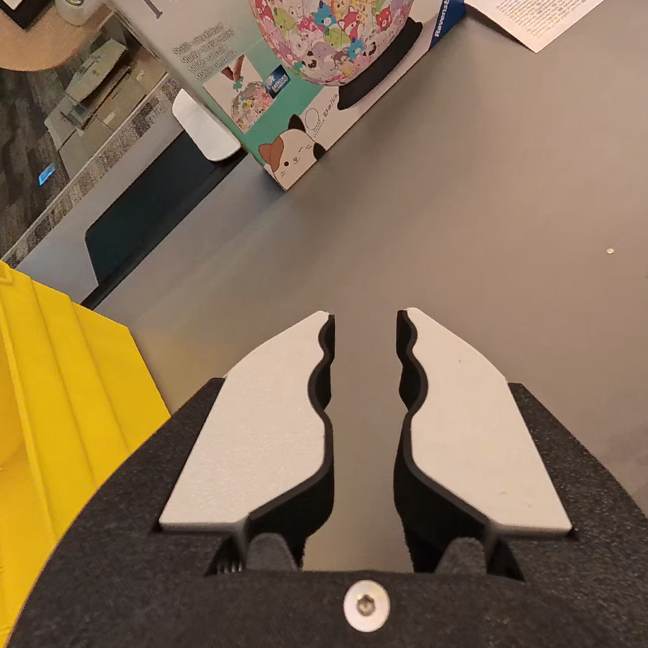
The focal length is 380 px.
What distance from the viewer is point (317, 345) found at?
0.11 meters

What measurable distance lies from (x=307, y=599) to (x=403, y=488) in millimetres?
31

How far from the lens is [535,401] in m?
0.08

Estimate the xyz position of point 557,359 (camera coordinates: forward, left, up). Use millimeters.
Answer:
(169, -114, -18)

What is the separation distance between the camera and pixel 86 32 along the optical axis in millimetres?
279

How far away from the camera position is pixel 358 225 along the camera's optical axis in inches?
10.41

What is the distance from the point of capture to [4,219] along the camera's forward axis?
2905mm

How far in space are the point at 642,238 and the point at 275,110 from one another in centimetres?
23.5

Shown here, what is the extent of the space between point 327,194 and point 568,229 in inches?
6.60

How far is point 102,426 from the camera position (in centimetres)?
22.0

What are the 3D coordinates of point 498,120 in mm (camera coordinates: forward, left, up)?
(236, -114, 129)

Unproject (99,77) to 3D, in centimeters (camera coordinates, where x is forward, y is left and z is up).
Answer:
(273.0, 139.7, 157.2)

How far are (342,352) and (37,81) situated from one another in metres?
4.72

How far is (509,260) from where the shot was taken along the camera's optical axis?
19.9cm

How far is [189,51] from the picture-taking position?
23.0 cm

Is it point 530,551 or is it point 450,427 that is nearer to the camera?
point 530,551

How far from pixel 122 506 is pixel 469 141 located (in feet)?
0.86

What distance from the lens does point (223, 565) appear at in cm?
6.1

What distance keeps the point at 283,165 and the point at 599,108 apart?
208mm
